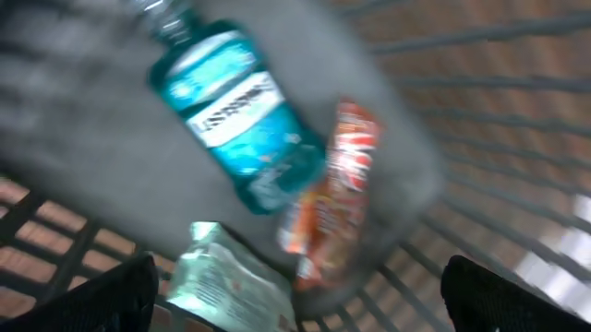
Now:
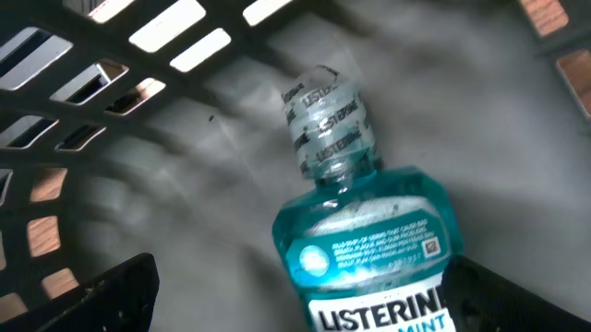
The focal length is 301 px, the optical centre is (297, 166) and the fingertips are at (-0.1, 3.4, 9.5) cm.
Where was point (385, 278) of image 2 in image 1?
[228, 83]
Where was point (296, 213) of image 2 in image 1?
[159, 64]
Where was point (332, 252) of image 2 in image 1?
[190, 79]
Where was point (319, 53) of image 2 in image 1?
out of view
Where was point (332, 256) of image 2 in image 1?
[191, 82]
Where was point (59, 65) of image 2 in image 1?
out of view
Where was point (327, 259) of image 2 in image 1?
[189, 86]
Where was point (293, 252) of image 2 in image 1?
[166, 90]
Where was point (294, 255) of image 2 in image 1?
[167, 92]
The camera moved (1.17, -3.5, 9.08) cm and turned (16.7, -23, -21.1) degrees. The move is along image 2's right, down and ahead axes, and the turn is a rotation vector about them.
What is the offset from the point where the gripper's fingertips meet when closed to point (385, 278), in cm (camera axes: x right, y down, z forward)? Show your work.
In image 1: (228, 83)
Lens distortion: small
Without the rotation = (228, 83) rotated by (-16.7, 23, 21.1) degrees = (367, 175)
Shift in y = 175 - 278 = -103 px
Pixels from centre = 175 - 166 = 9 px
Depth = (focal length * move down - pixels from centre * move ahead) / shift = (301 * (-3.5) - 9 * 9.08) / (-103) = (-1053.5 - 81.72) / (-103) = -1135.22 / (-103) = 11.0 cm
Right of the camera = (x - centre x) * depth / focal length = (385 - 297) * 11.0 / 301 = 3.2 cm
Down from the camera = (y - centre y) * depth / focal length = (278 - 166) * 11.0 / 301 = 4.1 cm
Offset = (right, down, depth) - fingertips = (3.2, 4.1, 11.0) - (-0.1, 3.4, 9.5) = (3.3, 0.7, 1.5) cm
If I closed now, would that point be between the fingertips? maybe
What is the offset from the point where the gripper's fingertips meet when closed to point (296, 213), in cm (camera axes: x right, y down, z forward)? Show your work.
In image 1: (159, 64)
Lens distortion: small
Without the rotation = (159, 64) rotated by (-16.7, 23, 21.1) degrees = (315, 142)
Shift in y = 142 - 213 = -71 px
Pixels from centre = 142 - 166 = -24 px
Depth = (focal length * move down - pixels from centre * move ahead) / shift = (301 * (-3.5) - (-24) * 9.08) / (-71) = (-1053.5 - (-217.92)) / (-71) = -835.58 / (-71) = 11.8 cm
Right of the camera = (x - centre x) * depth / focal length = (296 - 297) * 11.8 / 301 = 0.0 cm
Down from the camera = (y - centre y) * depth / focal length = (213 - 166) * 11.8 / 301 = 1.8 cm
Offset = (right, down, depth) - fingertips = (0.0, 1.8, 11.8) - (-0.1, 3.4, 9.5) = (0.1, -1.6, 2.3) cm
If I closed now, would that point be between the fingertips? no
